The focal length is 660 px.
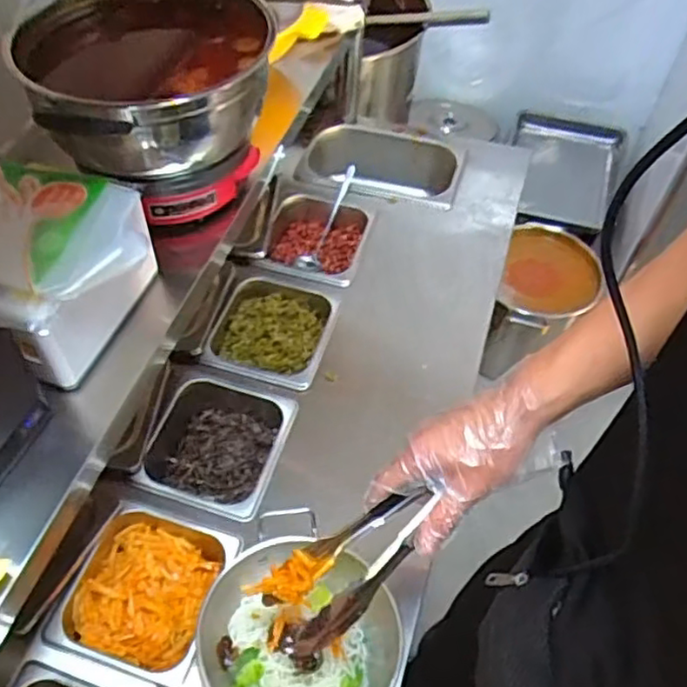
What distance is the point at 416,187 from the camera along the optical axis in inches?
43.40

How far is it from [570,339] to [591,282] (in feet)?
3.929

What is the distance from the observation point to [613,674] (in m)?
0.434

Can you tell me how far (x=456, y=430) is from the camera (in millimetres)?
534

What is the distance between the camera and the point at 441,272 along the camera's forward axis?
37.22 inches

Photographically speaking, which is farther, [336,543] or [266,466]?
[266,466]

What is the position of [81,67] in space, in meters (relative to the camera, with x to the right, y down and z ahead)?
(-0.278, -0.290, 0.711)

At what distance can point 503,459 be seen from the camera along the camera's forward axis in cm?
52.1

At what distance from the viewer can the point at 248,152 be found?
27.12 inches

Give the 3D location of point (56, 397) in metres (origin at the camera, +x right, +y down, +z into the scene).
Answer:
(-0.258, 0.048, 0.573)

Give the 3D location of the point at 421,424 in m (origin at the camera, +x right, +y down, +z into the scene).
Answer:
(0.094, 0.101, 0.818)

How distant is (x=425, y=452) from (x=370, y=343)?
353 mm

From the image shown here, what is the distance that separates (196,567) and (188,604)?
4.5cm

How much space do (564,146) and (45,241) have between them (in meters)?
1.658

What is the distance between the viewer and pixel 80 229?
0.534 m

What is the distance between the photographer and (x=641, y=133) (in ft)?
6.265

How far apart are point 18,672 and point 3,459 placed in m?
0.244

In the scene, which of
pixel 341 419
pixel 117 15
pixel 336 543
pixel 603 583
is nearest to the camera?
pixel 603 583

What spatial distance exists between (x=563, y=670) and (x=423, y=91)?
1.651m

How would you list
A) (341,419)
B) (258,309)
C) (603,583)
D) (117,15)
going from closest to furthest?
(603,583) < (117,15) < (341,419) < (258,309)

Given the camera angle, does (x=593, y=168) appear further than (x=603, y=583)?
Yes

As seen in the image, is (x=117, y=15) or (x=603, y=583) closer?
(x=603, y=583)

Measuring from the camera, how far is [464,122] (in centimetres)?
186.2
